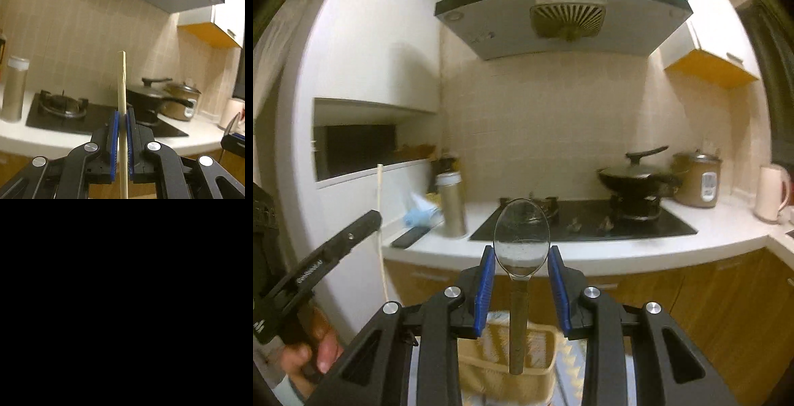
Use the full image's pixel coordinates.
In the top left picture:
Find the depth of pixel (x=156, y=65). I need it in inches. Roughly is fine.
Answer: 47 in, roughly.
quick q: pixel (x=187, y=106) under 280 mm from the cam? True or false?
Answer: False.
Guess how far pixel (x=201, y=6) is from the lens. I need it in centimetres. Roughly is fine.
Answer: About 86 cm.
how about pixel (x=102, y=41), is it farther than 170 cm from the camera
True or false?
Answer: False.
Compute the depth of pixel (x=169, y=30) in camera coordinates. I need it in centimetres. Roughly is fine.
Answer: Somewhere near 117 cm.
